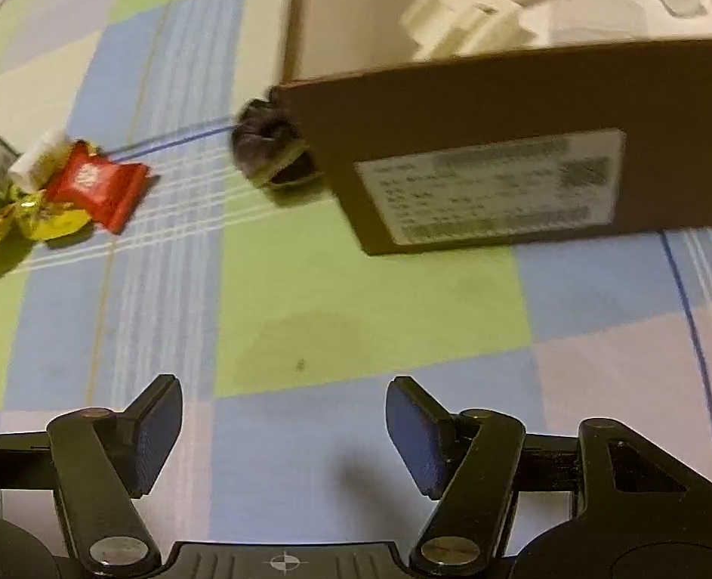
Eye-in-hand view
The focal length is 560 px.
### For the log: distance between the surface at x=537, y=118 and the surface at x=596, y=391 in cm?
about 11.6 centimeters

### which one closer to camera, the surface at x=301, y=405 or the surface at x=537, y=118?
the surface at x=537, y=118

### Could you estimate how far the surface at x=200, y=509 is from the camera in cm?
about 23.9 centimeters

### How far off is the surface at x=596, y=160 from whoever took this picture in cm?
about 19.9 centimeters

